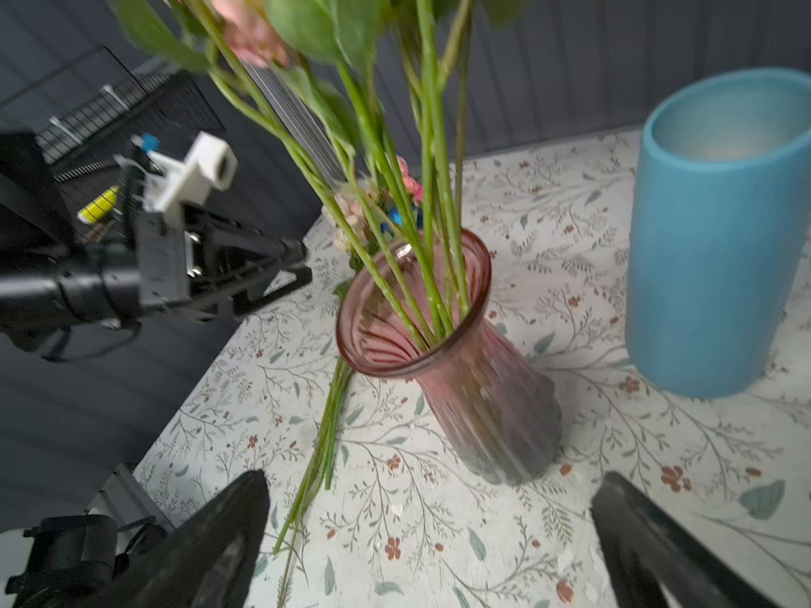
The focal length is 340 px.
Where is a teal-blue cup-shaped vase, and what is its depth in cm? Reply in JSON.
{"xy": [738, 136], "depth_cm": 19.3}
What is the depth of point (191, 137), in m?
0.273
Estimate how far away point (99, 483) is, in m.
0.592
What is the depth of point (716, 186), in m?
0.158
